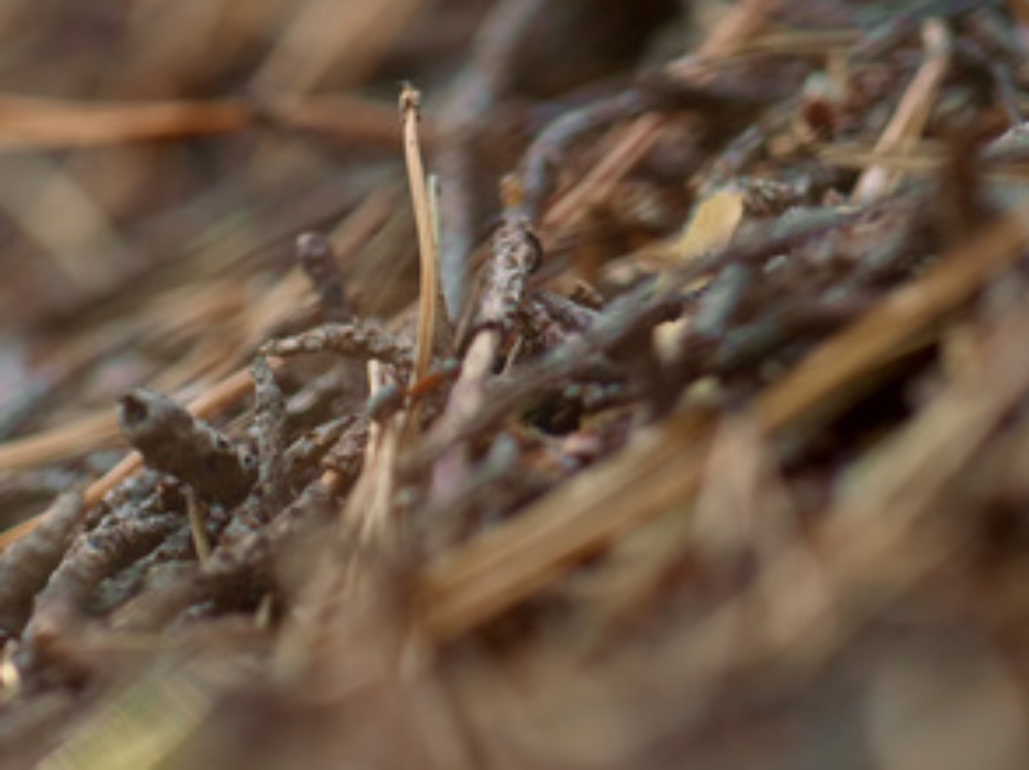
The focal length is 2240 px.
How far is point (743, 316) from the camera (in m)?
0.171
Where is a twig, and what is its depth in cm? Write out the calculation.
Location: (421, 239)
Opposite edges: (411, 85), (425, 376)
Apparent span = sqrt((425 - 411)^2 + (376 - 85)^2) = 291 px
Real span: about 2.5 cm
Distance = focal length * real span / apparent span = 2240 * 2.5 / 291 = 19.2 cm
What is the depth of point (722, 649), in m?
0.146
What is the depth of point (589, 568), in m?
0.160
